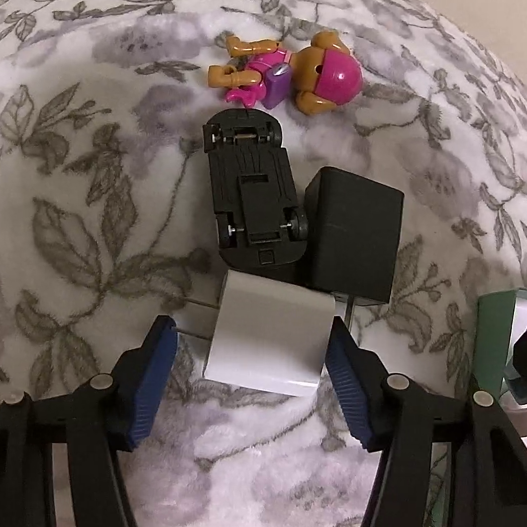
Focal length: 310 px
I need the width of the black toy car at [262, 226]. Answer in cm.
Best guess: 3.3cm.
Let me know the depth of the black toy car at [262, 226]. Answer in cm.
11.5cm.
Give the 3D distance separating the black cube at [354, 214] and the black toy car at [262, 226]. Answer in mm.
37mm
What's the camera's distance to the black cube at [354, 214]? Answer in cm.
Roughly 11.8cm.
